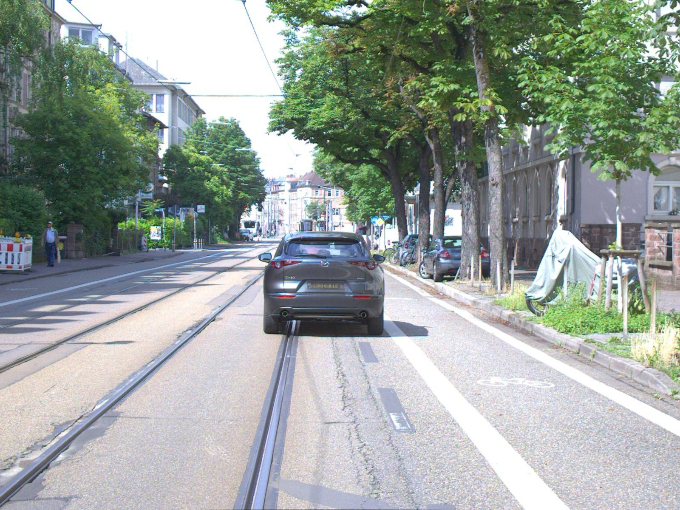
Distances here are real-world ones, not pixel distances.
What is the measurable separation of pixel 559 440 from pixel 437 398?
2781 millimetres

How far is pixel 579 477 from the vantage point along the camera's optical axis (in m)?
9.37

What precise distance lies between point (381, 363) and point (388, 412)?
193 inches

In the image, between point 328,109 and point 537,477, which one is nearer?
point 537,477

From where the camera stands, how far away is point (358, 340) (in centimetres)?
2061

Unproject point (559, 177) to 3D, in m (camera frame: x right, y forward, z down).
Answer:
(8.15, 54.30, -2.88)

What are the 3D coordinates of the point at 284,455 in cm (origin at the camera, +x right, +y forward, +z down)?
(-38, 997, 136)

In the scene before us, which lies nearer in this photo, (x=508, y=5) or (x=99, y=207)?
(x=508, y=5)

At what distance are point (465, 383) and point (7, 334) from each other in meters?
8.37

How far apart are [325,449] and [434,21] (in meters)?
31.5

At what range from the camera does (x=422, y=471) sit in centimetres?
939

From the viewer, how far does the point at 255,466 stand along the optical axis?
9514 millimetres

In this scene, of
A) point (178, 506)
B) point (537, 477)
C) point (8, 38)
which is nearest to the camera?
point (178, 506)

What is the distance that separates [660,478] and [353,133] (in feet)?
207

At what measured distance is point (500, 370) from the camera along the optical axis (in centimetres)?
1679

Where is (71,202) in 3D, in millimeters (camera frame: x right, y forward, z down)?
(-13306, 71881, -2600)

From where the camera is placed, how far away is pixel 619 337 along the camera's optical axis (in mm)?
20793

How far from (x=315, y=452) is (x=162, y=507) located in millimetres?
2323

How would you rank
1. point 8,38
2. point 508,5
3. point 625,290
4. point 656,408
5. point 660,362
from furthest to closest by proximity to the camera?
point 8,38 > point 508,5 > point 625,290 > point 660,362 > point 656,408

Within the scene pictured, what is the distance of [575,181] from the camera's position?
167ft

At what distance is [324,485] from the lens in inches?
349

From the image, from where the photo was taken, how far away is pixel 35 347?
19.3 m

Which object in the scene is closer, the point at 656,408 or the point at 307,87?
the point at 656,408
